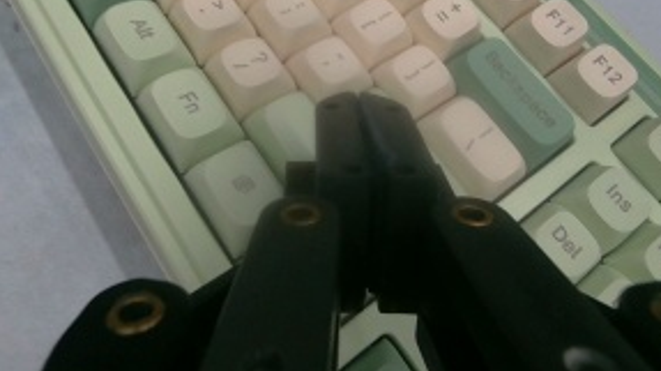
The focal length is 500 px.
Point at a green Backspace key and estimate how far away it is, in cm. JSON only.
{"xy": [512, 97], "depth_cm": 13.2}
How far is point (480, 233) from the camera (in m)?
0.069
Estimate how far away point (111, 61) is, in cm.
12.6
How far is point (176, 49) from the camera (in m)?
0.123
